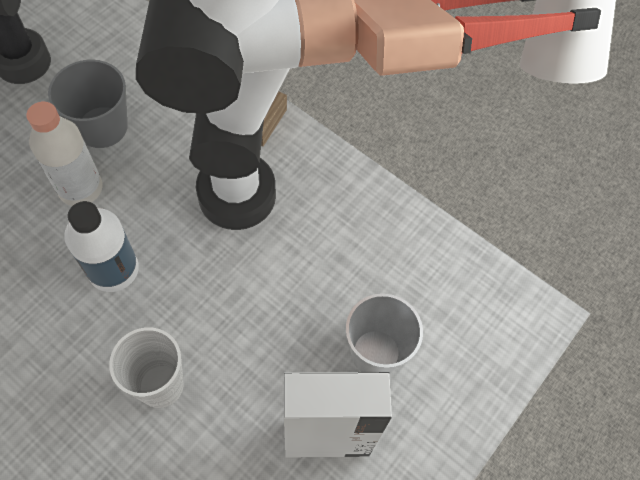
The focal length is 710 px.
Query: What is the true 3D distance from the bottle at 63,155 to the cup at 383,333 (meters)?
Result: Between the bottle at 63,155 and the cup at 383,333, the distance is 0.40 m.
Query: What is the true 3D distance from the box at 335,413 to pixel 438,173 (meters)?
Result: Between the box at 335,413 and pixel 438,173, the distance is 1.45 m.
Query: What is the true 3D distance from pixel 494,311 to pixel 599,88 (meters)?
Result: Between pixel 494,311 and pixel 599,88, the distance is 1.52 m.
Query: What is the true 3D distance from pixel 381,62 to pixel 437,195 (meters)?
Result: Between pixel 381,62 and pixel 437,195, the distance is 1.47 m.
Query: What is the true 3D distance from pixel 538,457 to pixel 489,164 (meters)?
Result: Between pixel 538,457 and pixel 489,164, the distance is 0.78 m.
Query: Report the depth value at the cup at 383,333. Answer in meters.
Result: The cup at 383,333 sits 0.80 m from the camera.
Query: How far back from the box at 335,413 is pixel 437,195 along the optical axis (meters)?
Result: The front-to-back separation from the box at 335,413 back to pixel 437,195 is 1.35 m.
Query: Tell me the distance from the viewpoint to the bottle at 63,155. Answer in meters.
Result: Along the camera's viewing axis, the bottle at 63,155 is 0.77 m out.
